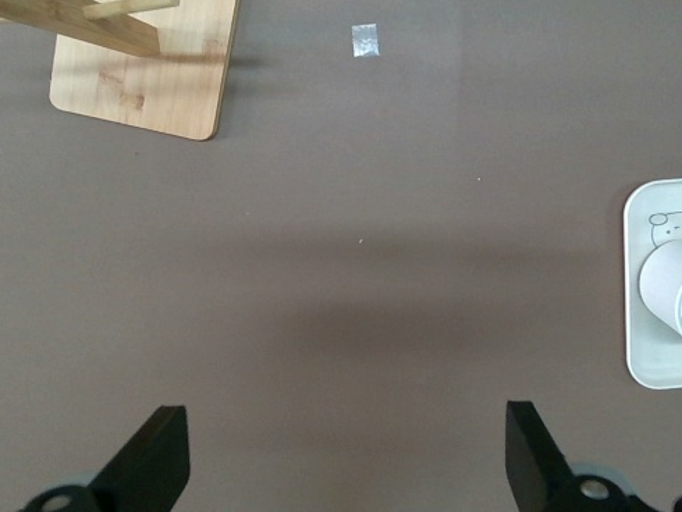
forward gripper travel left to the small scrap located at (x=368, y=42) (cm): 36.7
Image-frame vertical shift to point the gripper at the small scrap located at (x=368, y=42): up
